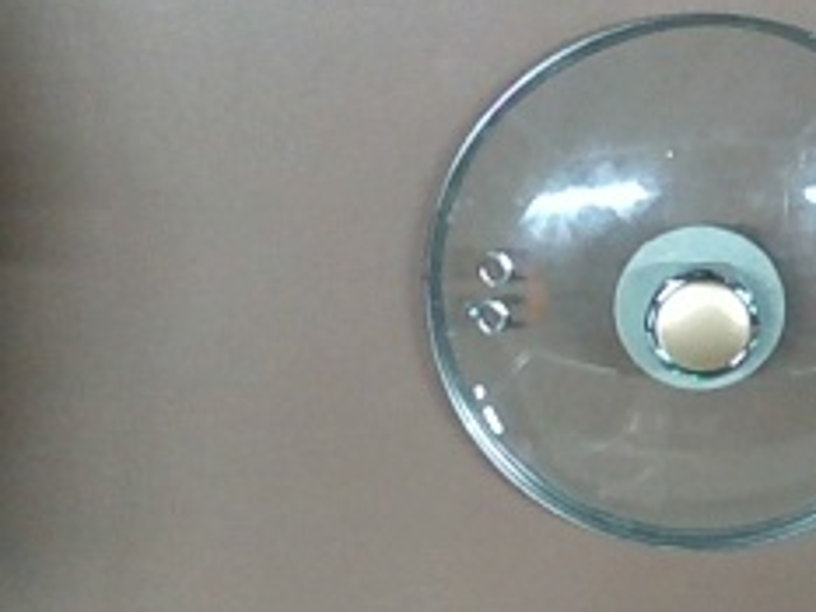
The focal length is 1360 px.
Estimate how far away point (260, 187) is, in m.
0.597
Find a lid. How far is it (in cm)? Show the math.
Location: (705, 243)
Edge pixels: (703, 15), (703, 543)
Size in the image = 543 − 15 = 528 px
Actual size ≈ 23.8 cm
Distance from the camera = focal length × actual size ÷ size in the image = 1360 × 23.8 ÷ 528 = 61.3 cm
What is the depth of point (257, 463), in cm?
62.2
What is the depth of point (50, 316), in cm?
61.2
